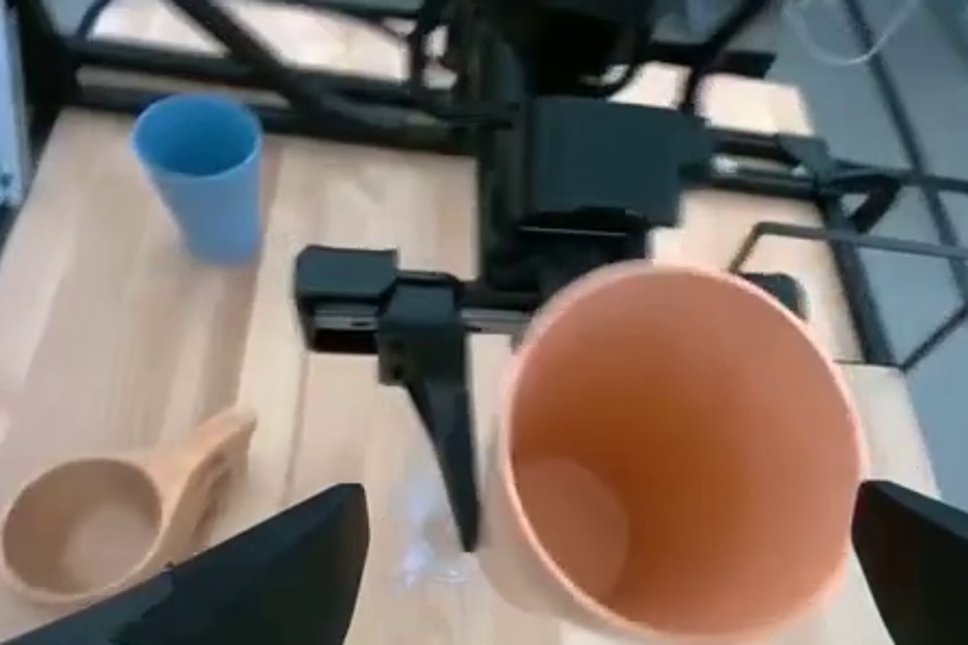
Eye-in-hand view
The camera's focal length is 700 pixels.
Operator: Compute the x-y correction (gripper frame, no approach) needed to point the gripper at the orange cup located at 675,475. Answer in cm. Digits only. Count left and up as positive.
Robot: -3.0, -4.2
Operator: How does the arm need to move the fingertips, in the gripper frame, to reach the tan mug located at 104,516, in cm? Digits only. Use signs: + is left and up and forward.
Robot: +29.0, -17.3, +28.7
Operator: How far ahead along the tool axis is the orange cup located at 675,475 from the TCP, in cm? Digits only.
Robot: 9.2
